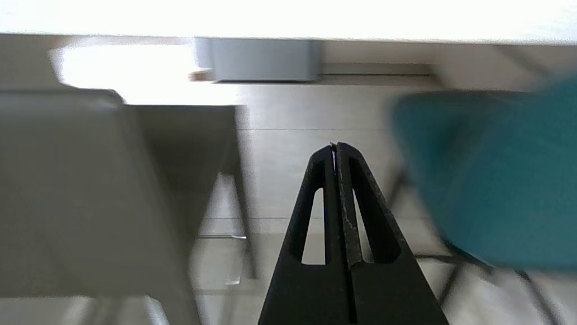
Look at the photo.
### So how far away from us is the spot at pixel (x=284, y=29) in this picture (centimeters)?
31.2 centimeters

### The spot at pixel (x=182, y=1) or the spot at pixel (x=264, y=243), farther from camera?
The spot at pixel (x=264, y=243)

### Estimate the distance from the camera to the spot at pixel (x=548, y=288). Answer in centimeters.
103.0 centimeters

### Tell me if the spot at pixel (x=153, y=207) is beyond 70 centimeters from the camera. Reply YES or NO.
NO

